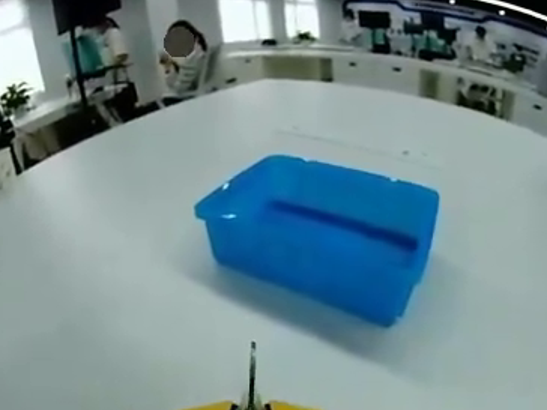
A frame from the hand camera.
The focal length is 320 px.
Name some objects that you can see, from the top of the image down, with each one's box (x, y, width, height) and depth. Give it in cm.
computer monitor: [358, 11, 33, 19]; 391.6 cm
computer monitor: [421, 11, 24, 21]; 339.9 cm
green potted plant: [0, 81, 32, 36]; 208.6 cm
blue plastic bin: [195, 155, 244, 171]; 25.9 cm

